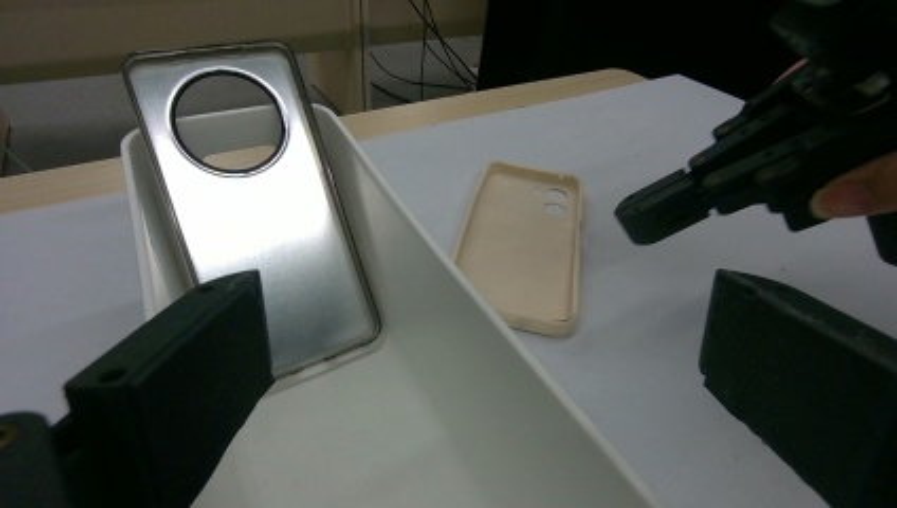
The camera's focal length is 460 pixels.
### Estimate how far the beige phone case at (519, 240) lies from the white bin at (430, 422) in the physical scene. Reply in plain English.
roughly 157 millimetres

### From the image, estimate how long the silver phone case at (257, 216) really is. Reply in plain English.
Looks like 165 millimetres.

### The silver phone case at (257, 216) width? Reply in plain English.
It's about 80 millimetres across.

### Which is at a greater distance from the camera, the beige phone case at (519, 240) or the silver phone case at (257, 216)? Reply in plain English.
The beige phone case is more distant.

